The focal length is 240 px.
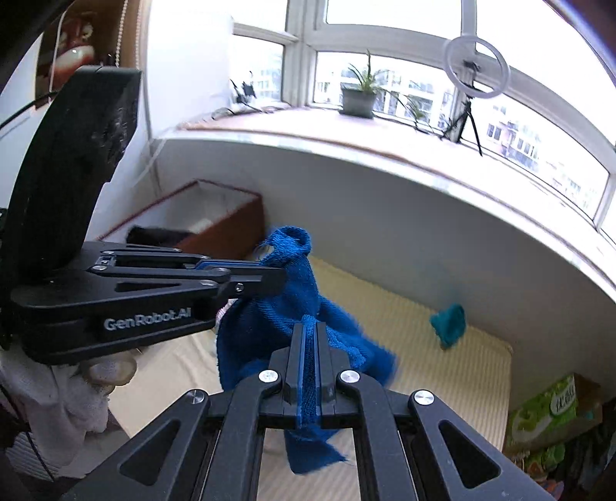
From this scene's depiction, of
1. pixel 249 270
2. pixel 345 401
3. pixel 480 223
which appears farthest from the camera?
pixel 480 223

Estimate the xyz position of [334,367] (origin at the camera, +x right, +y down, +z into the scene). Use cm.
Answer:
(1.0, 3.9, 8.6)

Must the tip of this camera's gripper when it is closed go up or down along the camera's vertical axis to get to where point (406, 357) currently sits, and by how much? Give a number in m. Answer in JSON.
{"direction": "down", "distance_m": 0.088}

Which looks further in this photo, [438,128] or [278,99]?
[278,99]

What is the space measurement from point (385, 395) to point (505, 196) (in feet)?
1.295

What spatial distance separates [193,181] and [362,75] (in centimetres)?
76.0

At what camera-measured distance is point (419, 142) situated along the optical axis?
483 millimetres

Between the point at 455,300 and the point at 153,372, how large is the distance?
0.455 m

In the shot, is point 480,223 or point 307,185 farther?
point 307,185

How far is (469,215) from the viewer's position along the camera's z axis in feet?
0.793

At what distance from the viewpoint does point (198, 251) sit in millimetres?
315

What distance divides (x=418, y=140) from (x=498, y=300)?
453 mm

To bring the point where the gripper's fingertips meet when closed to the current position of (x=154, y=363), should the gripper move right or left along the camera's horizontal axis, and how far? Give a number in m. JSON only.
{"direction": "left", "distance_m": 0.215}

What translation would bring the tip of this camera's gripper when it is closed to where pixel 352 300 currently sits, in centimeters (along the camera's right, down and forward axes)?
(6.7, 1.5, 23.6)

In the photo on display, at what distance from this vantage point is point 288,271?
0.145 metres

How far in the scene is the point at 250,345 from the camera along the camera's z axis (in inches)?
5.30

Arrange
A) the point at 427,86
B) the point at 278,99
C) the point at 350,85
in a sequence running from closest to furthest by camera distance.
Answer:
the point at 427,86 → the point at 350,85 → the point at 278,99

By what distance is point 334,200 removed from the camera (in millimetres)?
337

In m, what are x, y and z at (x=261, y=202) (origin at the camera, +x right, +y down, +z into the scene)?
(-0.084, -0.115, 0.401)

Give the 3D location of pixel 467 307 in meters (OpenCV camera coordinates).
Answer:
(0.252, 0.063, 0.313)

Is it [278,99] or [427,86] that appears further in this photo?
[278,99]

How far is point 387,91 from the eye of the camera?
2.324 ft

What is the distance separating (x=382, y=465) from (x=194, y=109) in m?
0.786

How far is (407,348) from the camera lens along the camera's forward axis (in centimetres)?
30.4

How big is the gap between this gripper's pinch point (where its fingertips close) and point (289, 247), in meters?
0.053

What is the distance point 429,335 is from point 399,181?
8.99 inches

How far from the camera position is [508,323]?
0.921 feet
